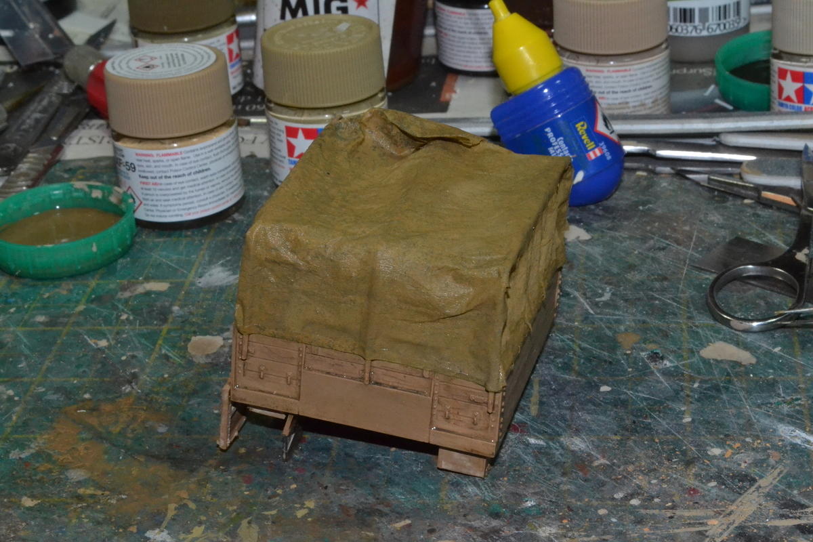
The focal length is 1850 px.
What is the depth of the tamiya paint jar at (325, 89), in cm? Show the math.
Edge pixels: (282, 21), (281, 183)
Actual size ≈ 4.6 cm
Size in pixels = √((282 − 281)² + (183 − 21)²) = 162 px
Depth = focal length × actual size ÷ size in pixels = 1850 × 4.6 ÷ 162 = 52.5 cm
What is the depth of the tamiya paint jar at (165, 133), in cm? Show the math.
Edge pixels: (159, 44), (189, 223)
Actual size ≈ 5.1 cm
Size in pixels = √((189 − 159)² + (223 − 44)²) = 181 px
Depth = focal length × actual size ÷ size in pixels = 1850 × 5.1 ÷ 181 = 52.1 cm
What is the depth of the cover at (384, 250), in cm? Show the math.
Edge pixels: (260, 208), (553, 276)
Actual size ≈ 6.5 cm
Size in pixels = √((553 − 260)² + (276 − 208)²) = 301 px
Depth = focal length × actual size ÷ size in pixels = 1850 × 6.5 ÷ 301 = 40.0 cm
